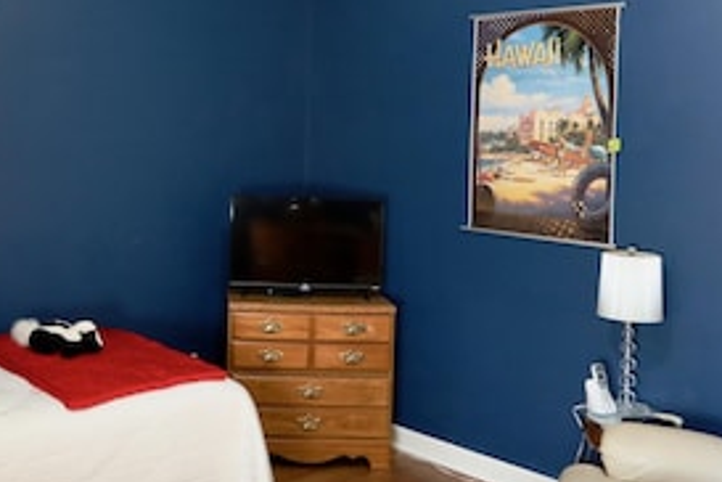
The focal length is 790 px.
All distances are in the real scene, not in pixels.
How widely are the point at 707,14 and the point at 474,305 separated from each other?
5.09ft

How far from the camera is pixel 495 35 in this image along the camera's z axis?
3654 millimetres

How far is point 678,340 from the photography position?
3332 millimetres

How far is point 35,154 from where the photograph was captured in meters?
3.25

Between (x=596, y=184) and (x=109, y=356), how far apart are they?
2061mm

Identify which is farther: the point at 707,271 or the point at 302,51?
the point at 302,51

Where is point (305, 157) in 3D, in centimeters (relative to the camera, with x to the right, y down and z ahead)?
(-33, -48, 448)

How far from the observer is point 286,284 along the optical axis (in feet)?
12.8

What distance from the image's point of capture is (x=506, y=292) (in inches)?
149

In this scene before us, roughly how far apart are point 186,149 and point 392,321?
1.29 m

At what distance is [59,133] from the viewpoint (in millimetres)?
3328

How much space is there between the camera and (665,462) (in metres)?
2.81

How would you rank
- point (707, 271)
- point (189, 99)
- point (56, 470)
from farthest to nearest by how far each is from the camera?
point (189, 99) > point (707, 271) > point (56, 470)

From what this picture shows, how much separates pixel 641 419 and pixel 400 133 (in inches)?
64.3

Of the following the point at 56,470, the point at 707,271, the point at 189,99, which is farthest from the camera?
the point at 189,99

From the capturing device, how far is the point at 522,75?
358 centimetres

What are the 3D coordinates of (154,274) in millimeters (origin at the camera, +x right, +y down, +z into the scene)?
(-1011, 161, 3778)

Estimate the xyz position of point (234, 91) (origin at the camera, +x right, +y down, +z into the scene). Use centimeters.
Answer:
(-67, -79, 404)

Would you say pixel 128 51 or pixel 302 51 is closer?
pixel 128 51

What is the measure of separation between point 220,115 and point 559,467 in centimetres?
219

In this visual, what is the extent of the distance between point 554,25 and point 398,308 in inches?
61.4

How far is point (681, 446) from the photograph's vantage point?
2.83 metres

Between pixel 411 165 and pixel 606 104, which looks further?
pixel 411 165
